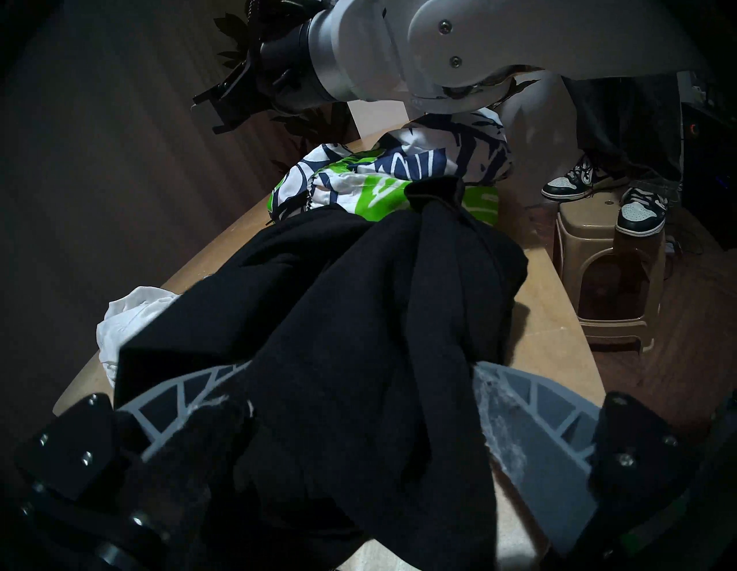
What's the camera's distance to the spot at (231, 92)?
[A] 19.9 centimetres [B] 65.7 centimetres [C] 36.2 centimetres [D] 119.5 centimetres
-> [A] 19.9 centimetres
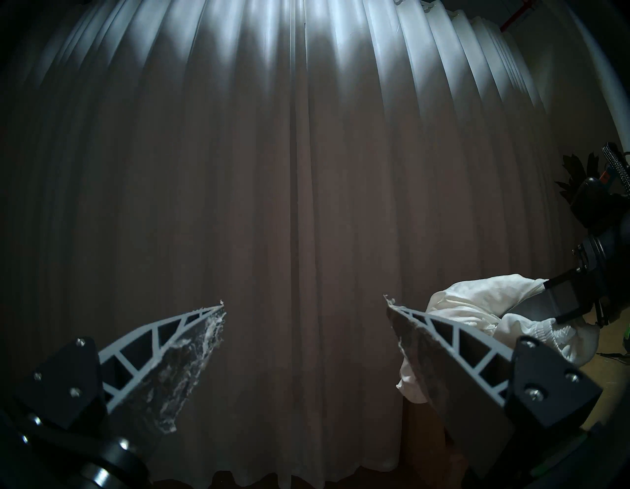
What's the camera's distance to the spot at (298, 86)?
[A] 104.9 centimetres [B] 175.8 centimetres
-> [A] 104.9 centimetres
